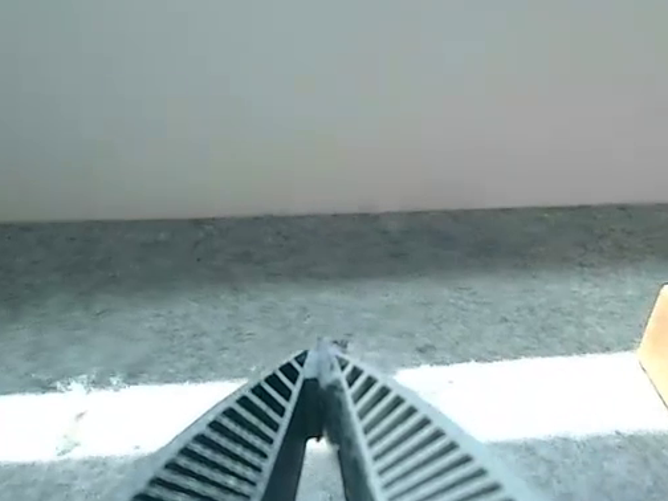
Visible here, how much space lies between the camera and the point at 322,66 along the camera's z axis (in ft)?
1.428

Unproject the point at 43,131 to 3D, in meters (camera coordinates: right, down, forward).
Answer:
(-0.204, -0.083, 0.433)

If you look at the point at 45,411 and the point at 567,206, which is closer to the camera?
the point at 45,411

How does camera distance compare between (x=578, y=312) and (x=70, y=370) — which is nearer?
(x=70, y=370)

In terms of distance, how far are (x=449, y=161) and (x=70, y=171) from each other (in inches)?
11.38

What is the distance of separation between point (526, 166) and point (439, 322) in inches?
7.78

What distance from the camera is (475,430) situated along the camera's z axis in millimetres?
289

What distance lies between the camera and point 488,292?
39.6 centimetres

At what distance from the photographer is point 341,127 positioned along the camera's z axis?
0.459 m

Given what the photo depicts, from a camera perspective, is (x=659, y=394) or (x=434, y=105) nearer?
(x=659, y=394)

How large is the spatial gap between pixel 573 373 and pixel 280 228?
239mm

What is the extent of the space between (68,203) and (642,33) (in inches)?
17.85

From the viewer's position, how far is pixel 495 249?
17.55 inches

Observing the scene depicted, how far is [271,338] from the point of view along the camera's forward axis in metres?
0.348

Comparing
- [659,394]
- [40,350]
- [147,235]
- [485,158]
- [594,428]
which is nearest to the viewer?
[594,428]

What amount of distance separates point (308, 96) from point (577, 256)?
23.3cm

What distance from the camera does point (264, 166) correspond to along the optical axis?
46.5 centimetres

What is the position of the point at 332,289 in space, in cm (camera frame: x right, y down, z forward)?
(-0.1, 2.6, 39.4)

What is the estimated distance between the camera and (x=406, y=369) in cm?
32.7

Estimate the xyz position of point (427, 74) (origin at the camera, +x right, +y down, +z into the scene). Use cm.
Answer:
(7.0, -13.1, 44.8)

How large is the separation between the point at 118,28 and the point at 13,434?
0.863ft

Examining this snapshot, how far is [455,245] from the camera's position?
0.450m

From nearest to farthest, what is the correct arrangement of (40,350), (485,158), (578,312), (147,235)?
1. (40,350)
2. (578,312)
3. (147,235)
4. (485,158)
